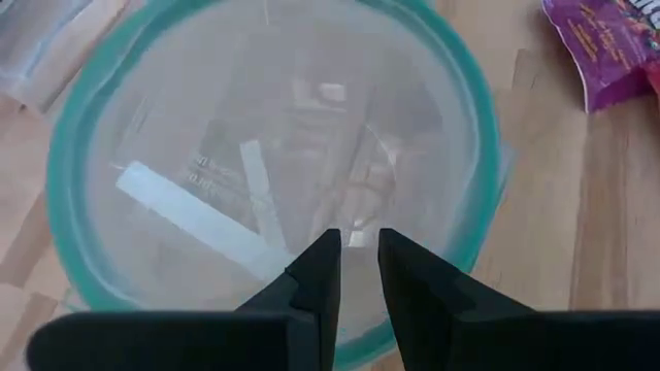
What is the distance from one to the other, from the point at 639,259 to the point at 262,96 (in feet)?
0.777

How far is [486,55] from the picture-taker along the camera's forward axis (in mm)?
222

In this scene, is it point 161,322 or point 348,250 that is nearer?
point 161,322

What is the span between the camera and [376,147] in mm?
209

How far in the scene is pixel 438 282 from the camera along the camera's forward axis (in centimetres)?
6.8

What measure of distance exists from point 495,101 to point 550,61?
0.049 metres

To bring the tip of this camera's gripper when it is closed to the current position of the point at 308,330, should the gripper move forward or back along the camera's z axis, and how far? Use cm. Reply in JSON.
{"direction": "back", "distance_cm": 6.7}

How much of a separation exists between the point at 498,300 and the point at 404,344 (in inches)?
1.13

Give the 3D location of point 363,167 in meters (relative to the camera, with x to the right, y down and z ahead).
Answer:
(0.019, -0.012, 0.206)

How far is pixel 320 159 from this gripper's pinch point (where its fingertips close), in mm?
108

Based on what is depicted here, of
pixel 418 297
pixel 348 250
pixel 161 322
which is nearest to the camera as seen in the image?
pixel 161 322

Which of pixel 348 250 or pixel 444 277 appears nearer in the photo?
pixel 444 277

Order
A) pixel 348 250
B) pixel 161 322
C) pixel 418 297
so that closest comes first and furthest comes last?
pixel 161 322 < pixel 418 297 < pixel 348 250

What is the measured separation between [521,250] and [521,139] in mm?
68

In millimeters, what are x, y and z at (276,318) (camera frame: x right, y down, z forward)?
(-6, 14, 34)

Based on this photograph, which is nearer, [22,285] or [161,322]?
[161,322]

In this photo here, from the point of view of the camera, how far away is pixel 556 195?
0.191 m

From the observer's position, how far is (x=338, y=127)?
0.704 feet

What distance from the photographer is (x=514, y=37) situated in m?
0.225

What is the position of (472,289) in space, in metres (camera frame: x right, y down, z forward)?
(0.028, 0.020, 0.066)

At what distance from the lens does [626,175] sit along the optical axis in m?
0.192

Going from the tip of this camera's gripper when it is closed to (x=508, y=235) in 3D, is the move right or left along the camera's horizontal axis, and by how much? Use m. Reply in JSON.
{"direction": "right", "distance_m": 0.089}

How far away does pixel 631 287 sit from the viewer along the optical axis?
0.571 ft

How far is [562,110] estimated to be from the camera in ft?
0.677

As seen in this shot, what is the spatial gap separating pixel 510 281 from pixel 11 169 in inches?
12.72

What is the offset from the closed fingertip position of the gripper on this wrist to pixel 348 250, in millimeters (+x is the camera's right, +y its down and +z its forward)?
(-1, 17, 80)

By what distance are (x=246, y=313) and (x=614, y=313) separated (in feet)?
0.130
